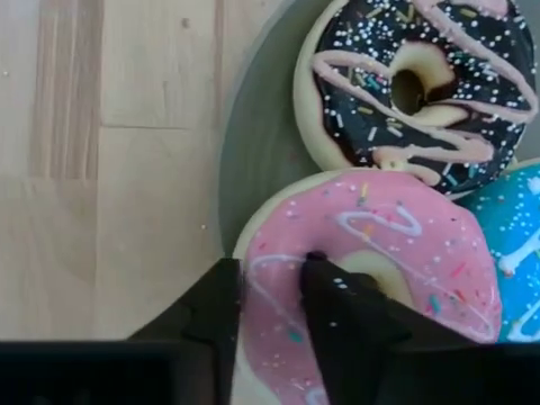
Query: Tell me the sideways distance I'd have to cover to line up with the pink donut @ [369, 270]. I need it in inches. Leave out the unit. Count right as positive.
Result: 1.0
